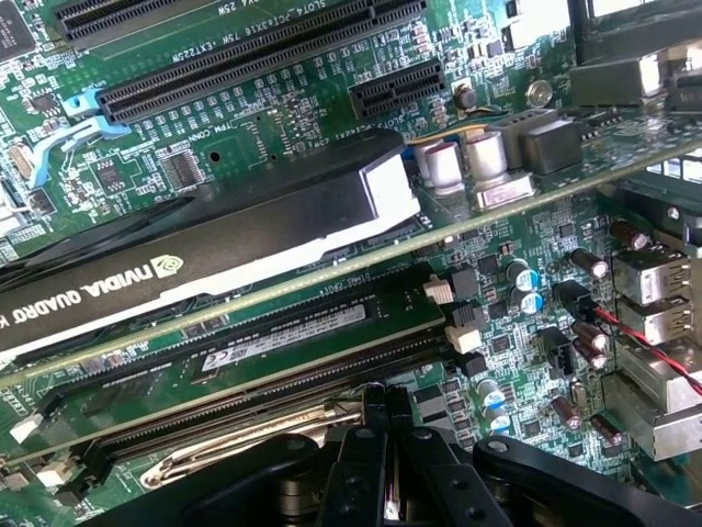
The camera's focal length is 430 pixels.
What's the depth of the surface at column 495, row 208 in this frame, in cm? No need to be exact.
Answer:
around 7 cm
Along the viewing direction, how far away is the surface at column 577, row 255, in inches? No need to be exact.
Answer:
around 6 in
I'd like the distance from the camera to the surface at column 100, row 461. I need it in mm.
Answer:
around 157 mm
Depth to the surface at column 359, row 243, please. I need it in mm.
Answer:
around 72 mm
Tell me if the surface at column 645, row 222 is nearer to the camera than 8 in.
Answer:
yes
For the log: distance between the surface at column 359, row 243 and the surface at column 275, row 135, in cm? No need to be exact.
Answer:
around 7 cm
